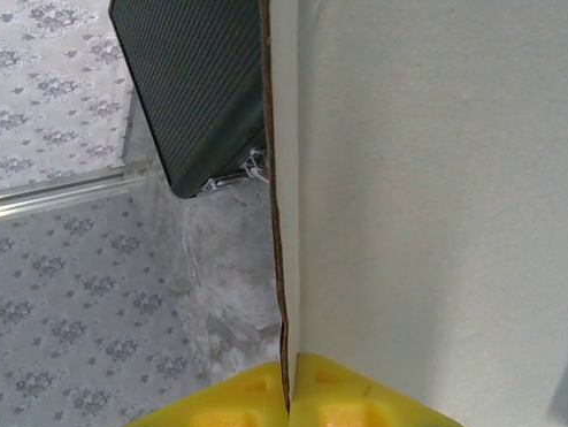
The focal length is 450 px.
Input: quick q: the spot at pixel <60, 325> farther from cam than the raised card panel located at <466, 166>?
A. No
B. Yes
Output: B
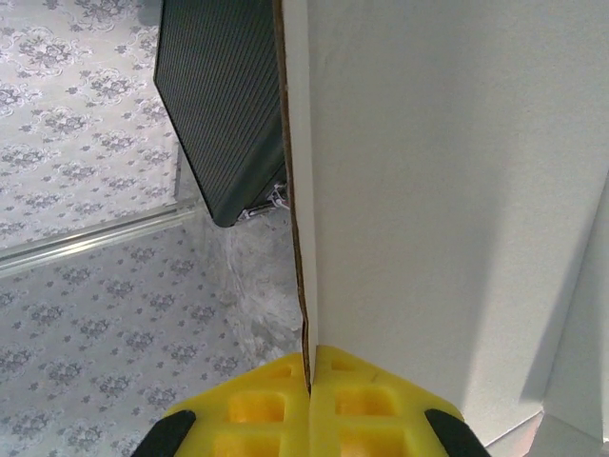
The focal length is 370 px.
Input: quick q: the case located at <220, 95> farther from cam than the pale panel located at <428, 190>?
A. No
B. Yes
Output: B
